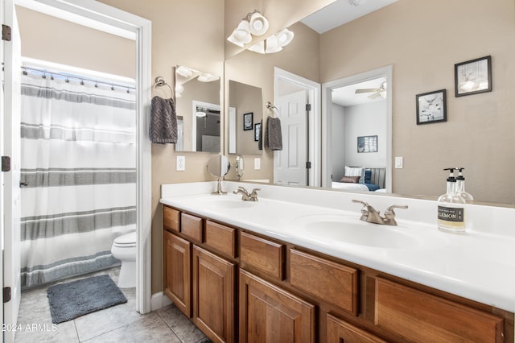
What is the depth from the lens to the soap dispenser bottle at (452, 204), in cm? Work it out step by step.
Edge pixels: (451, 168), (451, 232)
True size parallel to the image plane ≈ 23.9 cm
Apparent size = 232 − 168 = 64 px
Focal length ≈ 250 px
Distance from the camera = focal length × true size ÷ apparent size = 250 × 23.9 ÷ 64 = 93.4 cm
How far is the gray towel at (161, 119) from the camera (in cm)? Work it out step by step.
Edge pixels: (163, 98), (163, 144)
True size parallel to the image plane ≈ 32.5 cm
Apparent size = 144 − 98 = 46 px
Distance from the camera = focal length × true size ÷ apparent size = 250 × 32.5 ÷ 46 = 176.6 cm
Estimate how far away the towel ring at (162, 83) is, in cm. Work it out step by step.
Edge pixels: (153, 86), (173, 94)
True size parallel to the image plane ≈ 16.1 cm
Apparent size = √((173 − 153)² + (94 − 86)²) = 22 px
Distance from the camera = focal length × true size ÷ apparent size = 250 × 16.1 ÷ 22 = 183.0 cm
